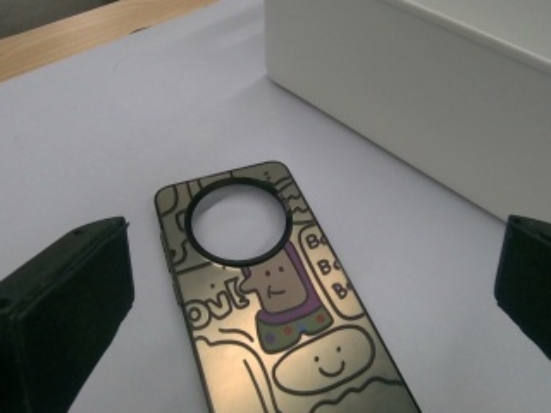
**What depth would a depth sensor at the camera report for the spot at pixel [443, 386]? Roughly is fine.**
Its depth is about 6 inches.

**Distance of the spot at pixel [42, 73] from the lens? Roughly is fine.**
It's about 11 inches away.

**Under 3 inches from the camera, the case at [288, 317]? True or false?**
False.

